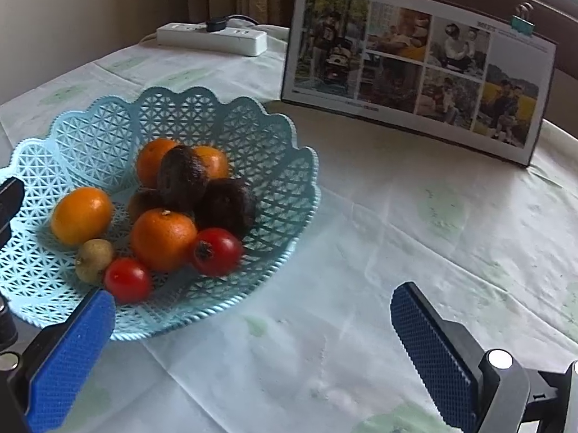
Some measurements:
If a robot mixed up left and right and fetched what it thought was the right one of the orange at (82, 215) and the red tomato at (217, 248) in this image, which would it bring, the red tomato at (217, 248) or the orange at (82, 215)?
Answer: The orange.
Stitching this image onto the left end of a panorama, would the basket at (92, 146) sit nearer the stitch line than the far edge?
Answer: No.
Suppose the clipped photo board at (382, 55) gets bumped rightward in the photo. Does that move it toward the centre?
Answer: No.
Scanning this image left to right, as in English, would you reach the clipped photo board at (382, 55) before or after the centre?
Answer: After.
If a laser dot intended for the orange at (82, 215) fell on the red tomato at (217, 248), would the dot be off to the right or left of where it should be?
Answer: Right.
